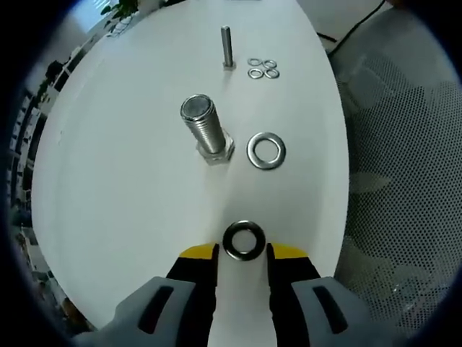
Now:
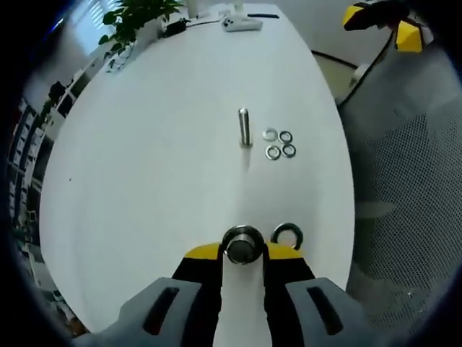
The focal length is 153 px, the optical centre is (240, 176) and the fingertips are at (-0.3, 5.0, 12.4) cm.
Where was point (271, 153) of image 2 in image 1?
[254, 74]
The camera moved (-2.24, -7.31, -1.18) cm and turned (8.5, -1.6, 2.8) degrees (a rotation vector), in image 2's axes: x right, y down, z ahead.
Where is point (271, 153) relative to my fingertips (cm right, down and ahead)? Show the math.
Match in image 1: (254, 74)
Lens distortion: too large to triangulate
Depth by eye ~ 18.5 cm
Right of the camera = (x - centre x) * depth / focal length = (271 - 240) * 18.5 / 153 = 3.7 cm
Down from the camera = (y - centre y) * depth / focal length = (153 - 176) * 18.5 / 153 = -2.8 cm
Offset = (right, down, depth) - fingertips = (3.7, -2.8, 18.5) - (-0.3, 5.0, 12.4) = (4.0, -7.8, 6.1) cm
Would the fingertips close on that exact spot? no
